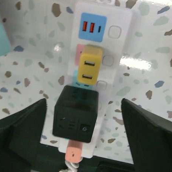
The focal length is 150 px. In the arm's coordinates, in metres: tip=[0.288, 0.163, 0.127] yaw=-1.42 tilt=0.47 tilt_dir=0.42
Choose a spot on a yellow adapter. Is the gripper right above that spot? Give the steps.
Yellow adapter: at (89, 65)
Going straight down, the gripper lands at: (88, 84)
Error right in the picture ≈ 0.001 m
Error up in the picture ≈ 0.026 m
Picture right, in the arm's axes = (cos(yaw), sin(yaw)) = (cos(-1.42), sin(-1.42)) = (0.150, -0.989)
Picture up, in the arm's axes = (-sin(yaw), cos(yaw)) = (0.989, 0.150)
Move = error right × picture right + error up × picture up = 0.001 × (0.150, -0.989) + 0.026 × (0.989, 0.150) = (0.026, 0.003) m
New position = tip + move = (0.288, 0.163) + (0.026, 0.003) = (0.314, 0.166) m
Distance to move = √(0.026² + 0.003²) = 0.026 m
Lined up (within 0.02 m)? 0.026 ≥ 0.02, so no
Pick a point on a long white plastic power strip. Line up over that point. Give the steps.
Long white plastic power strip: at (119, 15)
Going straight down, the gripper lands at: (88, 84)
Error right in the picture ≈ 0.036 m
Error up in the picture ≈ 0.082 m
Picture right, in the arm's axes = (cos(yaw), sin(yaw)) = (cos(-1.42), sin(-1.42)) = (0.150, -0.989)
Picture up, in the arm's axes = (-sin(yaw), cos(yaw)) = (0.989, 0.150)
Move = error right × picture right + error up × picture up = 0.036 × (0.150, -0.989) + 0.082 × (0.989, 0.150) = (0.086, -0.023) m
New position = tip + move = (0.288, 0.163) + (0.086, -0.023) = (0.374, 0.140) m
Distance to move = √(0.086² + (-0.023)²) = 0.089 m
Lined up already (within 0.02 m)? 0.089 ≥ 0.02, so no
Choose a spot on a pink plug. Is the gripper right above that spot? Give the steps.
Pink plug: at (73, 154)
Going straight down, the gripper lands at: (88, 84)
Error right in the picture ≈ -0.026 m
Error up in the picture ≈ -0.145 m
Picture right, in the arm's axes = (cos(yaw), sin(yaw)) = (cos(-1.42), sin(-1.42)) = (0.150, -0.989)
Picture up, in the arm's axes = (-sin(yaw), cos(yaw)) = (0.989, 0.150)
Move = error right × picture right + error up × picture up = -0.026 × (0.150, -0.989) + (-0.145) × (0.989, 0.150) = (-0.147, 0.004) m
New position = tip + move = (0.288, 0.163) + (-0.147, 0.004) = (0.141, 0.167) m
Distance to move = √((-0.147)² + 0.004²) = 0.147 m
Lined up (within 0.02 m)? 0.147 ≥ 0.02, so no
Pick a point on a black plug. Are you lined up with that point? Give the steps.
Black plug: at (76, 109)
Going straight down, the gripper lands at: (88, 84)
Error right in the picture ≈ -0.014 m
Error up in the picture ≈ -0.031 m
Picture right, in the arm's axes = (cos(yaw), sin(yaw)) = (cos(-1.42), sin(-1.42)) = (0.150, -0.989)
Picture up, in the arm's axes = (-sin(yaw), cos(yaw)) = (0.989, 0.150)
Move = error right × picture right + error up × picture up = -0.014 × (0.150, -0.989) + (-0.031) × (0.989, 0.150) = (-0.033, 0.009) m
New position = tip + move = (0.288, 0.163) + (-0.033, 0.009) = (0.255, 0.172) m
Distance to move = √((-0.033)² + 0.009²) = 0.034 m
Lined up (within 0.02 m)? 0.034 ≥ 0.02, so no
